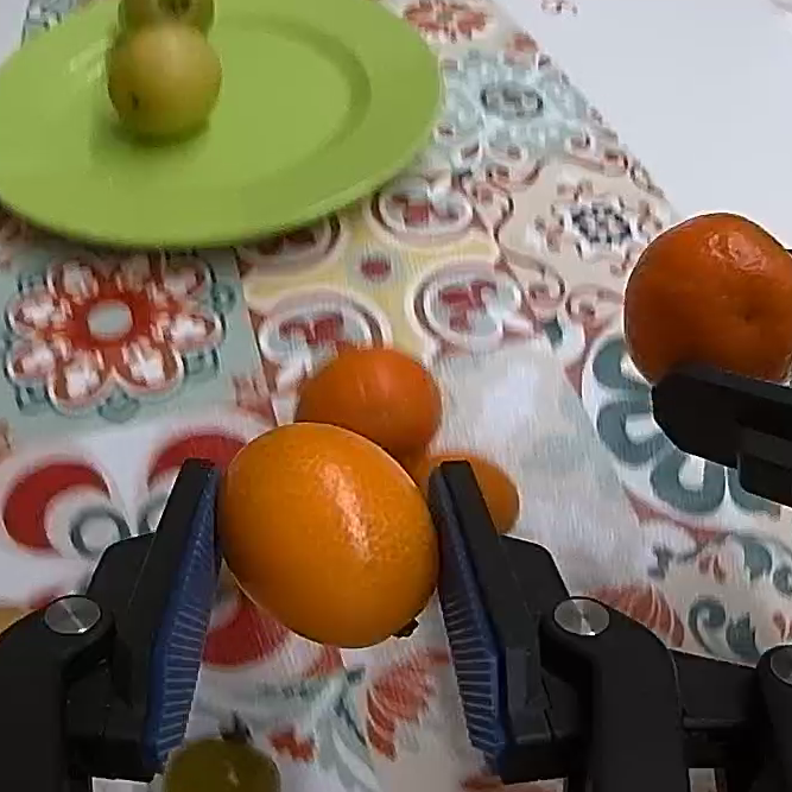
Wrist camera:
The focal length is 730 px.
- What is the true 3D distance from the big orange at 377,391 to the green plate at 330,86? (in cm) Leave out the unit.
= 19.8
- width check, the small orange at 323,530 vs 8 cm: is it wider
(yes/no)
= No.
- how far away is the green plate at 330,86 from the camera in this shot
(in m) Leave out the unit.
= 0.343
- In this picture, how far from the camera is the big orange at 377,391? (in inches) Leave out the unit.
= 7.5
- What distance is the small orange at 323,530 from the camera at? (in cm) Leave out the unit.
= 10.1
